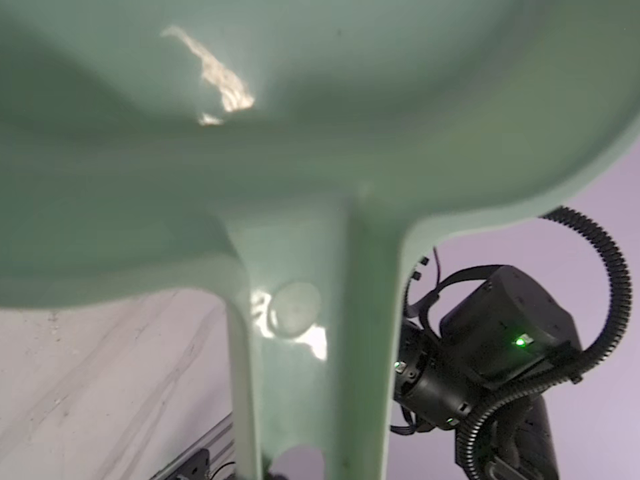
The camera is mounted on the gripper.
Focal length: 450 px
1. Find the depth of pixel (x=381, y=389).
0.080 m
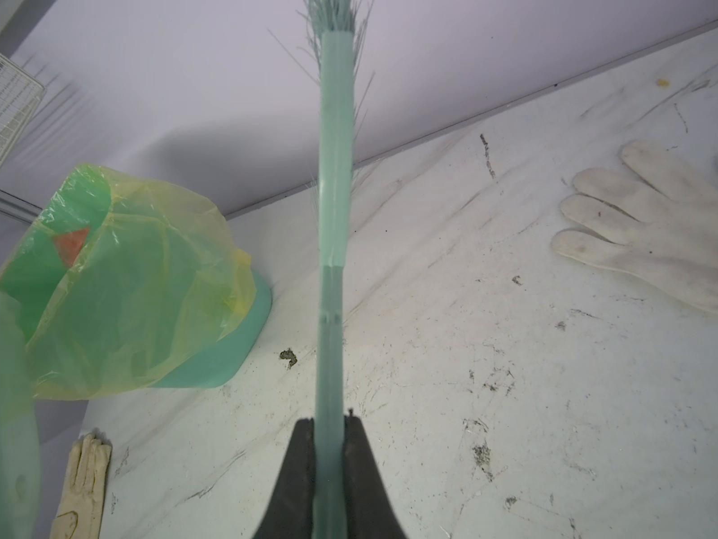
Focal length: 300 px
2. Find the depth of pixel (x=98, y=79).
0.364 m
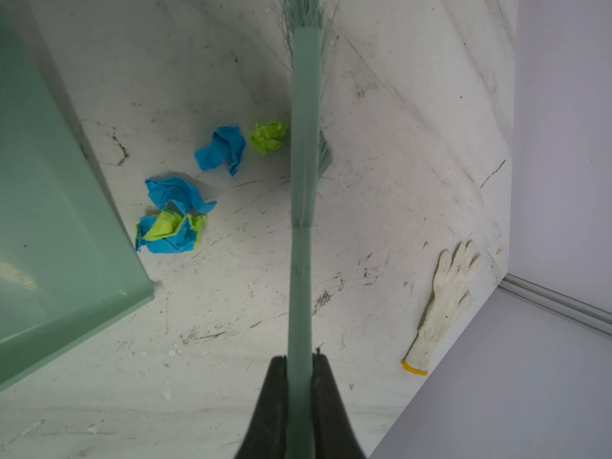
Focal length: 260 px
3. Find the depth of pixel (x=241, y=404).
0.246 m
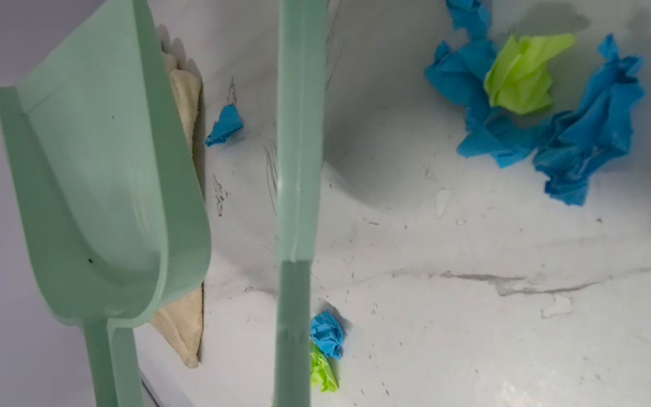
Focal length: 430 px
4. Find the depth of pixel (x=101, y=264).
0.243 m
